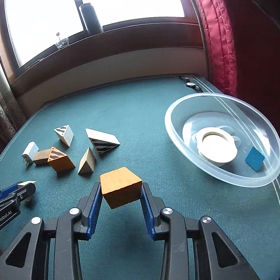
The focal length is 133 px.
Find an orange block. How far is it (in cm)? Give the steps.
Location: (120, 186)
Endpoints: (102, 193), (141, 179)
Size in pixels = sqrt((141 - 102)^2 + (193 - 179)^2) = 41 px
True size: about 3.3 cm
Distance = focal length * true size / size in pixels = 133 * 3.3 / 41 = 10.7 cm
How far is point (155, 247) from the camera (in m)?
0.110
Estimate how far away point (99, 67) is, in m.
0.486
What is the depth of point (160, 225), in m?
0.069
